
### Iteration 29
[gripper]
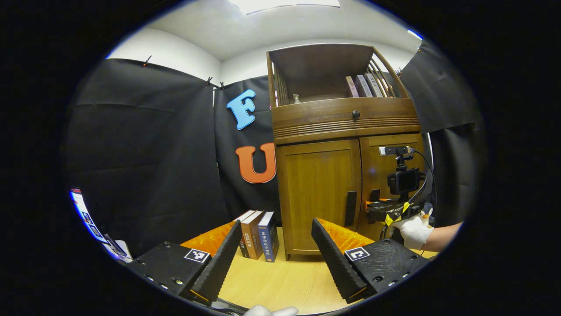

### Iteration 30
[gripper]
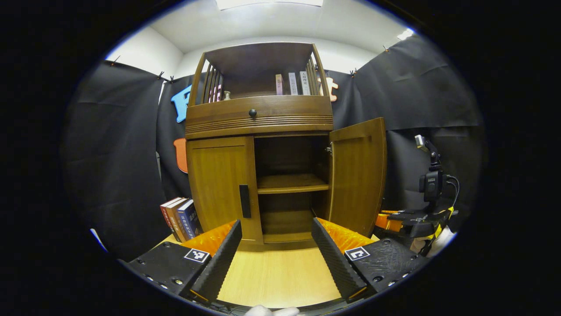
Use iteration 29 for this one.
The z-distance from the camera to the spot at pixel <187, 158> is 74.2 centimeters.
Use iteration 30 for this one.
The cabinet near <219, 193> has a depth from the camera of 46.4 centimeters.
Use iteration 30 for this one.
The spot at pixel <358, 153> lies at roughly 30.5 centimeters from the camera.
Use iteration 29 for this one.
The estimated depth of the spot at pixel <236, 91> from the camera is 100.7 centimeters.
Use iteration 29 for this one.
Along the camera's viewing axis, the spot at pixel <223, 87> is 103.4 centimeters out.
